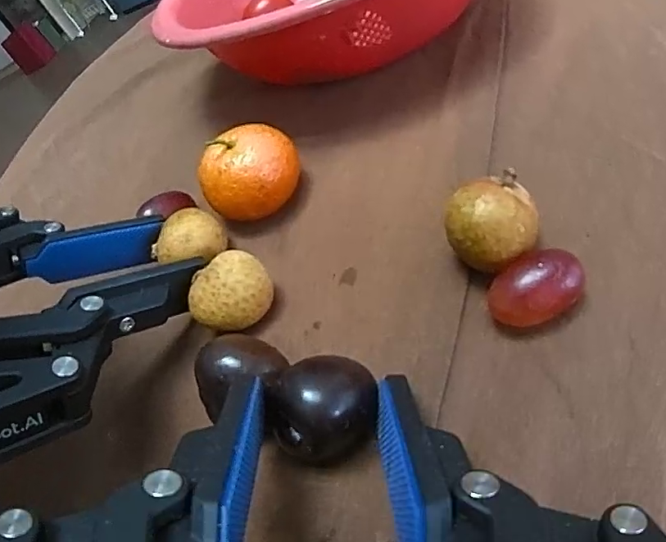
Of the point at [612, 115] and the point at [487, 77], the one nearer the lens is the point at [612, 115].
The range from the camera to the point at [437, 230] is 0.158 meters.
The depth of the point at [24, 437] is 0.098 meters.
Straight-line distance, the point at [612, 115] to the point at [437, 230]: 0.081 meters.
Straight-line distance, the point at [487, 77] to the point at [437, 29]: 0.036 meters.
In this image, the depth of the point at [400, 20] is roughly 0.185 meters.
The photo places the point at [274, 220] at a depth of 0.191 meters.
